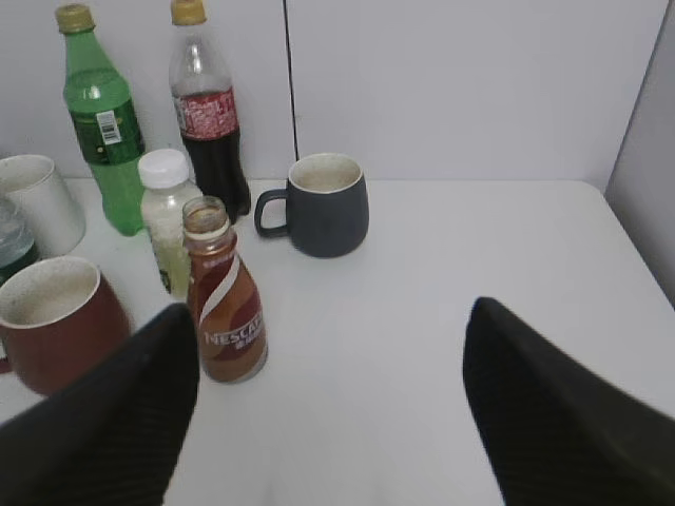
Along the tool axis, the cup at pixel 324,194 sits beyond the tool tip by 36.0 centimeters.
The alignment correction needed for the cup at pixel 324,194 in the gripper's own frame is 0.3 centimeters to the left and 9.5 centimeters down.
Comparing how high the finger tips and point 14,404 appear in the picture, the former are higher.
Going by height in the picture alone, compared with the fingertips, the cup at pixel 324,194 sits higher.
